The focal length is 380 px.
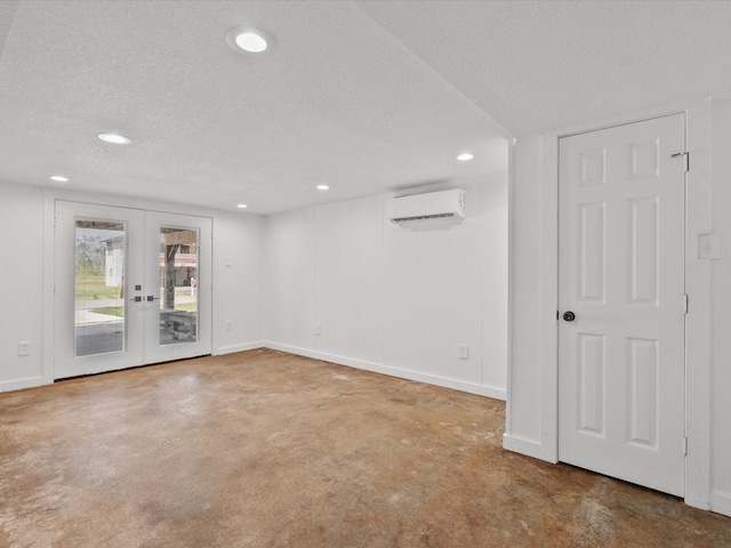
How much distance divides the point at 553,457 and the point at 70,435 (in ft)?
11.9

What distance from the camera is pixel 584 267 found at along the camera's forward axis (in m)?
2.47

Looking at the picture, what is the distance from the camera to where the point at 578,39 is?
1536 mm

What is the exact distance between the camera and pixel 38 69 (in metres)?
1.85

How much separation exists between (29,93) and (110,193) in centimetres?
295

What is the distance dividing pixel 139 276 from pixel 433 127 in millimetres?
4446

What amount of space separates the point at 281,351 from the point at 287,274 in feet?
4.18

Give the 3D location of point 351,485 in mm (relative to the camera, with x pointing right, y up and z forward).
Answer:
(-86, -1274, 2258)

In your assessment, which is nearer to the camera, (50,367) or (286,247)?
(50,367)

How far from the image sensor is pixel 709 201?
205 centimetres

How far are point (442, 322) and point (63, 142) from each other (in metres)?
3.83

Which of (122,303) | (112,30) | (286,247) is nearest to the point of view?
(112,30)

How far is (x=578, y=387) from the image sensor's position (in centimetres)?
247

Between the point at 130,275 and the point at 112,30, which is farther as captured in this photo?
the point at 130,275

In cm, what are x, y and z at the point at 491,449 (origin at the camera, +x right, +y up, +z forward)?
(92, -127, 273)

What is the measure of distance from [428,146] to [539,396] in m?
2.04

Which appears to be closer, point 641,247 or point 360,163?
point 641,247

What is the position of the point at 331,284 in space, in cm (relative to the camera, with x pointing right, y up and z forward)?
(-49, -16, 546)

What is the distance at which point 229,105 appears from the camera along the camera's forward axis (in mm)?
2270

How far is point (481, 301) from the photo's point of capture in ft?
13.2

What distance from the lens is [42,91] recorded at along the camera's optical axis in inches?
81.7

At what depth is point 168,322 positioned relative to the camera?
17.8 feet

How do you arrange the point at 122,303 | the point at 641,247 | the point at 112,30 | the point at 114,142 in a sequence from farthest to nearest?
1. the point at 122,303
2. the point at 114,142
3. the point at 641,247
4. the point at 112,30
